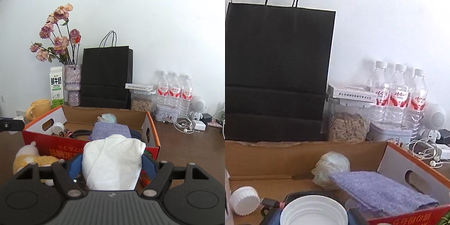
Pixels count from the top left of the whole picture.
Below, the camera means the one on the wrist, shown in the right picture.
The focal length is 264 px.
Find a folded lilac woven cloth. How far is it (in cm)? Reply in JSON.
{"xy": [382, 193], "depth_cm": 33.6}
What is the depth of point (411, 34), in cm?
68.8
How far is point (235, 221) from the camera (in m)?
0.324
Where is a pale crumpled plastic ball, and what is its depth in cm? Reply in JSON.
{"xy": [332, 167], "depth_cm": 41.1}
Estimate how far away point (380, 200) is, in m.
0.320
